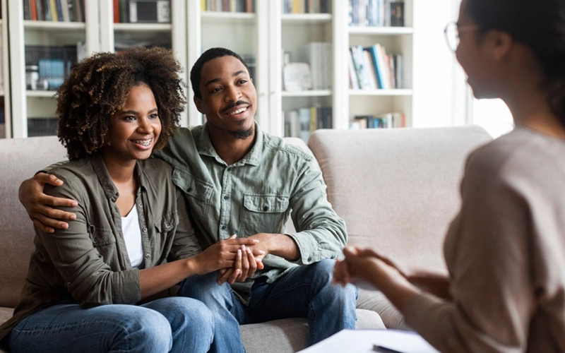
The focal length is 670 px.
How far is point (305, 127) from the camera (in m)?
3.66
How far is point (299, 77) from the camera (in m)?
3.64
